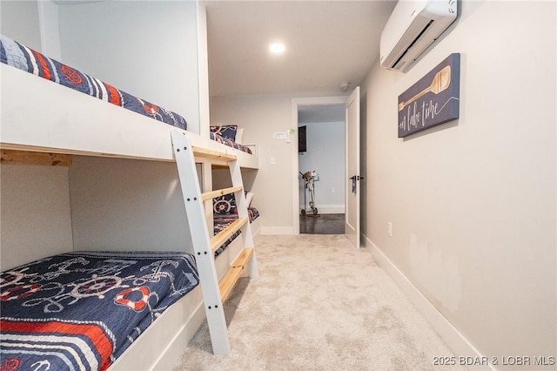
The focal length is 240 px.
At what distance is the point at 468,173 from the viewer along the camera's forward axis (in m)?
1.04

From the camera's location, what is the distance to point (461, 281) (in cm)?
110

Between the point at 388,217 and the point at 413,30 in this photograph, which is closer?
the point at 413,30

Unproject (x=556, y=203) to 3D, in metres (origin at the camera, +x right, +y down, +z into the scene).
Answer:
(0.80, 0.05, 0.69)

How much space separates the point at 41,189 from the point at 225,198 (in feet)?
5.17

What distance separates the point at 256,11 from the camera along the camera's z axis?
1.62 m

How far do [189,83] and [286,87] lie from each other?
5.95 feet

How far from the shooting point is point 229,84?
9.53ft

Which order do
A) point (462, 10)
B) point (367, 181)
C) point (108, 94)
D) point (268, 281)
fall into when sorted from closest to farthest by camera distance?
point (108, 94)
point (462, 10)
point (268, 281)
point (367, 181)

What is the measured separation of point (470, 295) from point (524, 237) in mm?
398

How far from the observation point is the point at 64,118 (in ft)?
1.95

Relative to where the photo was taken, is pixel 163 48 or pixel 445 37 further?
pixel 163 48

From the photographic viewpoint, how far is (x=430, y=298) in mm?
1360

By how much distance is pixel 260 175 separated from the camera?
3420mm

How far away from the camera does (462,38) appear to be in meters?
1.07

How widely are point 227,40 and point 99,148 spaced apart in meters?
1.66

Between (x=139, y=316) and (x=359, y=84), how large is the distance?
311cm

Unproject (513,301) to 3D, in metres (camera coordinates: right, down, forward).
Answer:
(0.82, 0.41, 0.84)

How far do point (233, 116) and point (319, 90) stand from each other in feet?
4.07

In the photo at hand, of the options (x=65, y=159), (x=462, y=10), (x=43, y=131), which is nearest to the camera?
(x=43, y=131)

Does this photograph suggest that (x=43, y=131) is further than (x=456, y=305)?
No

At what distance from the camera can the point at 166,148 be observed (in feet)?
3.43

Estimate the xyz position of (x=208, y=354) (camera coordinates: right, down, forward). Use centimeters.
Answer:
(-33, 80, 113)
